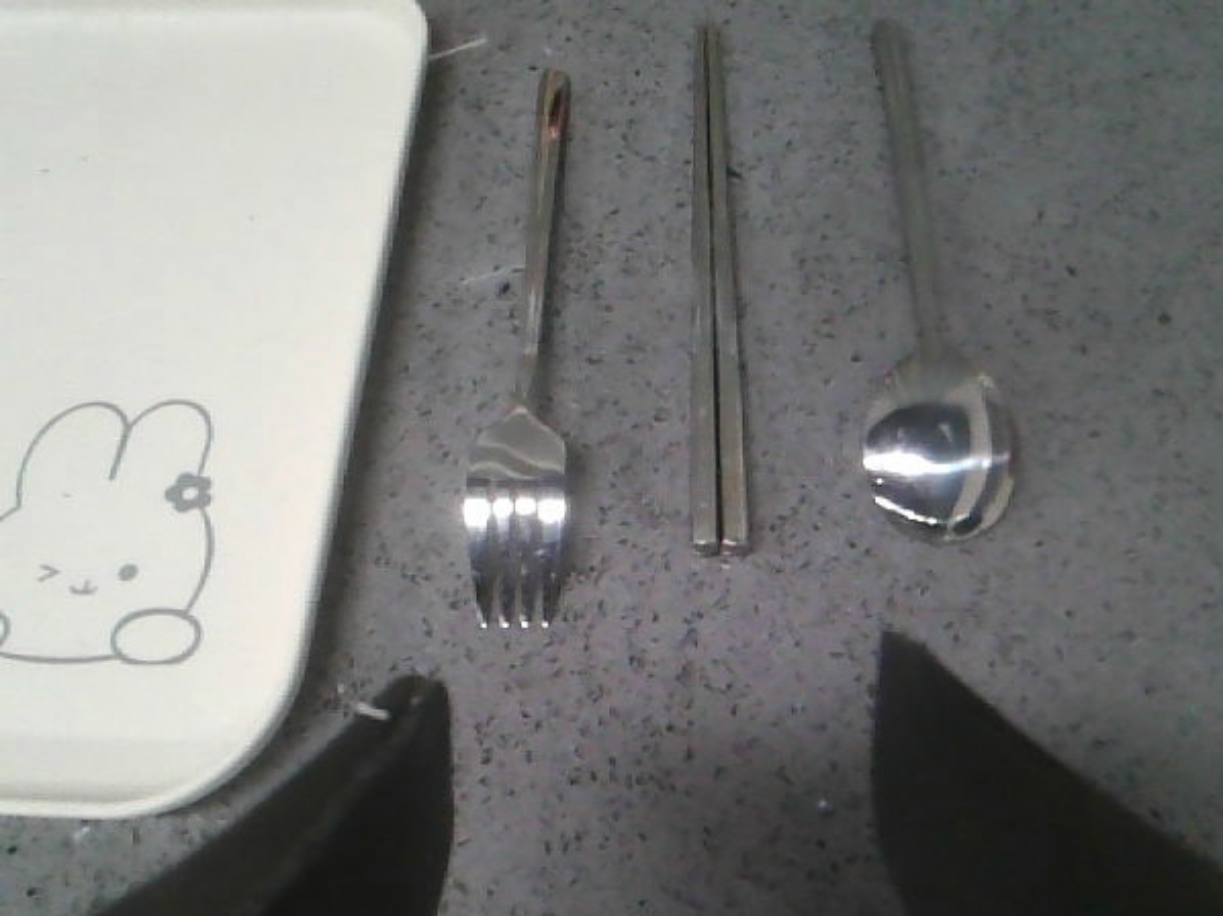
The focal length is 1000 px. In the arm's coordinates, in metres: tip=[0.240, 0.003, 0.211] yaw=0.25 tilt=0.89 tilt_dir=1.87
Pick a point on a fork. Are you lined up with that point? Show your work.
Fork: at (516, 499)
Going straight down, the gripper lands at: (706, 882)
Error right in the image ≈ -0.044 m
Error up in the image ≈ 0.088 m
Image right, in the arm's axes = (cos(yaw), sin(yaw)) = (cos(0.25), sin(0.25)) = (0.969, 0.247)
Image up, in the arm's axes = (-sin(yaw), cos(yaw)) = (-0.247, 0.969)
Move = error right × image right + error up × image up = -0.044 × (0.969, 0.247) + 0.088 × (-0.247, 0.969) = (-0.064, 0.074) m
Goal = tip + move = (0.240, 0.003) + (-0.064, 0.074) = (0.176, 0.077) m
Length of the move = √((-0.064)² + 0.074²) = 0.098 m
Lined up (within 0.02 m)? 0.098 ≥ 0.02, so no
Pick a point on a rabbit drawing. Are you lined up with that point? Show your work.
Rabbit drawing: at (107, 532)
Going straight down, the gripper lands at: (706, 882)
Error right in the image ≈ -0.144 m
Error up in the image ≈ 0.082 m
Image right, in the arm's axes = (cos(yaw), sin(yaw)) = (cos(0.25), sin(0.25)) = (0.969, 0.247)
Image up, in the arm's axes = (-sin(yaw), cos(yaw)) = (-0.247, 0.969)
Move = error right × image right + error up × image up = -0.144 × (0.969, 0.247) + 0.082 × (-0.247, 0.969) = (-0.160, 0.044) m
Goal = tip + move = (0.240, 0.003) + (-0.160, 0.044) = (0.080, 0.047) m
Length of the move = √((-0.160)² + 0.044²) = 0.166 m
Lined up (within 0.02 m)? 0.166 ≥ 0.02, so no
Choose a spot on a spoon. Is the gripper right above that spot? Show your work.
Spoon: at (937, 434)
Going straight down, the gripper lands at: (706, 882)
Error right in the image ≈ 0.062 m
Error up in the image ≈ 0.104 m
Image right, in the arm's axes = (cos(yaw), sin(yaw)) = (cos(0.25), sin(0.25)) = (0.969, 0.247)
Image up, in the arm's axes = (-sin(yaw), cos(yaw)) = (-0.247, 0.969)
Move = error right × image right + error up × image up = 0.062 × (0.969, 0.247) + 0.104 × (-0.247, 0.969) = (0.034, 0.116) m
Goal = tip + move = (0.240, 0.003) + (0.034, 0.116) = (0.274, 0.119) m
Length of the move = √(0.034² + 0.116²) = 0.121 m
Lined up (within 0.02 m)? 0.121 ≥ 0.02, so no
